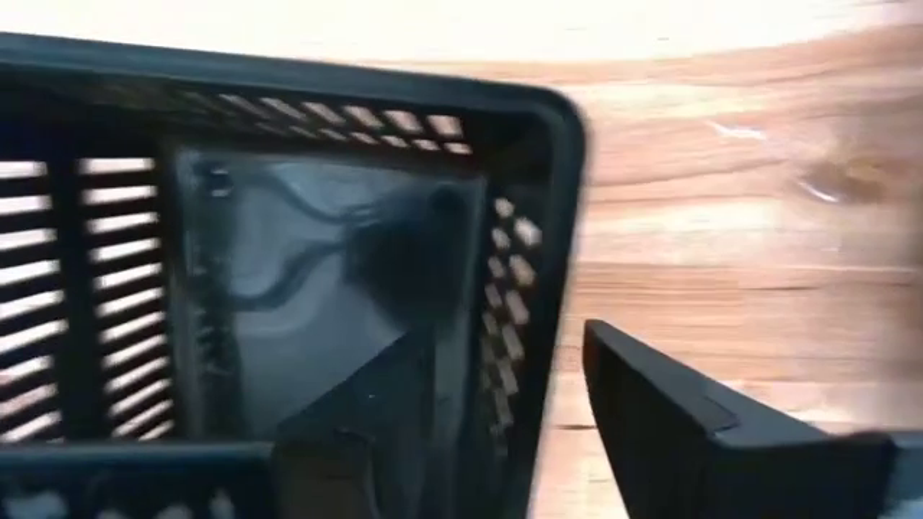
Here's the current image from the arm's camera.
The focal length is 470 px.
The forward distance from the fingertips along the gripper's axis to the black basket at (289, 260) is 3.4 cm.
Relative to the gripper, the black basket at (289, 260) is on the left.
